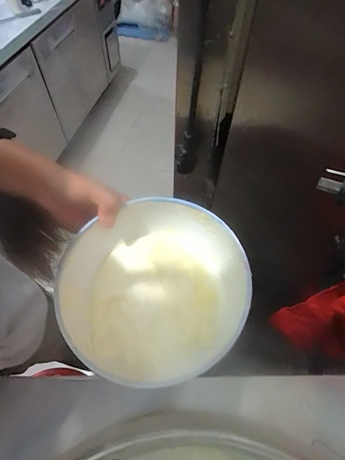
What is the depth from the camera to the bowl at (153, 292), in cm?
27.7
